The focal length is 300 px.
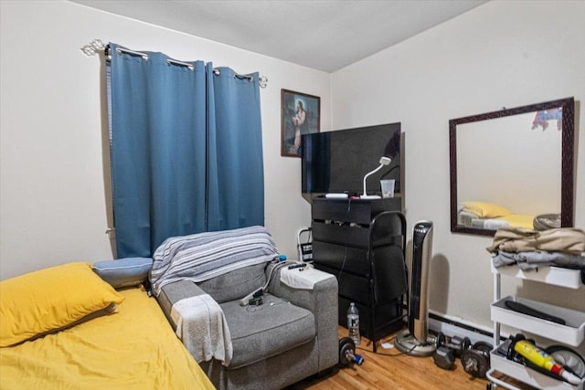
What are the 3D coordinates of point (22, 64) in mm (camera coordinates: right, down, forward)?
(-1687, -817, 1864)

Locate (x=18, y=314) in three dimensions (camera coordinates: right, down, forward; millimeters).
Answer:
(-1324, 579, 1443)

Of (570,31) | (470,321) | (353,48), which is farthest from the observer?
(353,48)

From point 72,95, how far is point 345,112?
242 centimetres

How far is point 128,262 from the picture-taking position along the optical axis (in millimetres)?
2000

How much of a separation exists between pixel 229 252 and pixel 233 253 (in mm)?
30

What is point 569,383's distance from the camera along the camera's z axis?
152 cm

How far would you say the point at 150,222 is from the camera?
87.1 inches

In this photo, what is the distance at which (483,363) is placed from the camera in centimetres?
189

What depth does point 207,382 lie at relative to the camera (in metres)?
1.19

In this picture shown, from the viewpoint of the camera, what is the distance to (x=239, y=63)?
277 cm

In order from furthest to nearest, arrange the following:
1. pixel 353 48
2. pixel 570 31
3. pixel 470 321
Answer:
pixel 353 48
pixel 470 321
pixel 570 31

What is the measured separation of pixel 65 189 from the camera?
201 centimetres

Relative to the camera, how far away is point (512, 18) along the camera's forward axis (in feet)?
6.65

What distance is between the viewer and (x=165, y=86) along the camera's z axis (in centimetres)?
224

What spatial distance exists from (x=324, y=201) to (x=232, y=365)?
1.53m

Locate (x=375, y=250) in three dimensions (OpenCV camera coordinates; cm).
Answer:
(64, 43, 232)

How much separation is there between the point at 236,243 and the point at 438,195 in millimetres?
1705

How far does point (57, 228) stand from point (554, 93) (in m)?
3.32

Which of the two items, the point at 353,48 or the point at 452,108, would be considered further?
the point at 353,48

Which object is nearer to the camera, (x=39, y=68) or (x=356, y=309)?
(x=39, y=68)

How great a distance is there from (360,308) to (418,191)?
44.2 inches

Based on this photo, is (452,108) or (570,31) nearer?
(570,31)
